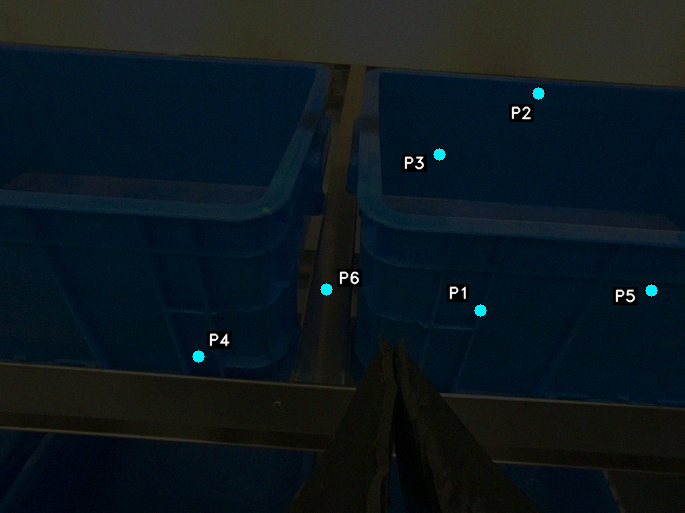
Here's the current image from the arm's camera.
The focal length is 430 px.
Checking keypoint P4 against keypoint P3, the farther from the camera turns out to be keypoint P3.
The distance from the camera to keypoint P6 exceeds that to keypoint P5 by 15.2 cm.
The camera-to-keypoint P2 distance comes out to 48.3 cm.
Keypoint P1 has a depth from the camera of 26.4 cm.
